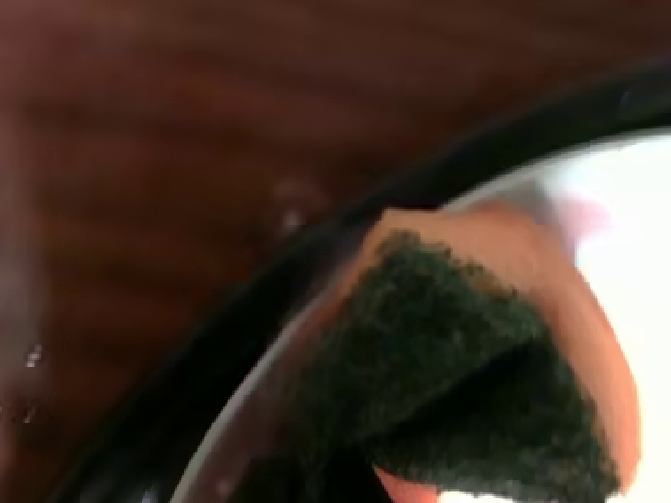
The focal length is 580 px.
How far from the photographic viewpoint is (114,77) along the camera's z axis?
0.090 m

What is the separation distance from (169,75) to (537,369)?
7.7cm

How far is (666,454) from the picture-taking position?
131mm

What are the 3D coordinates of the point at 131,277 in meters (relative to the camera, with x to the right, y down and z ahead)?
(-0.035, 0.004, 0.097)

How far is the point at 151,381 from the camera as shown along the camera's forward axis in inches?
3.99

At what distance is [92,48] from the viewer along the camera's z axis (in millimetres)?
89

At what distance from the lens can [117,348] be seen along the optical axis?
0.324 feet

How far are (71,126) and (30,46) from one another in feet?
0.043

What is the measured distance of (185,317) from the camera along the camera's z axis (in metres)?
0.101

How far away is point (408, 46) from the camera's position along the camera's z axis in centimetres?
10.2

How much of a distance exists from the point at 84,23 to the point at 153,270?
4.0cm

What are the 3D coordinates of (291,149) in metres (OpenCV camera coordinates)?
(-0.008, -0.018, 0.100)

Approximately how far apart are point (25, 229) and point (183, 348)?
0.108 ft

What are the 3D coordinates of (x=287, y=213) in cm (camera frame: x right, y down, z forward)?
(-0.9, -0.7, 10.2)

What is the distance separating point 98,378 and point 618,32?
0.116 meters

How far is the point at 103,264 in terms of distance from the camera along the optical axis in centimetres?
9.5

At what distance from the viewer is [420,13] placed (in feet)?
0.332

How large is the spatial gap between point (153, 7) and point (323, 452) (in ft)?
0.242
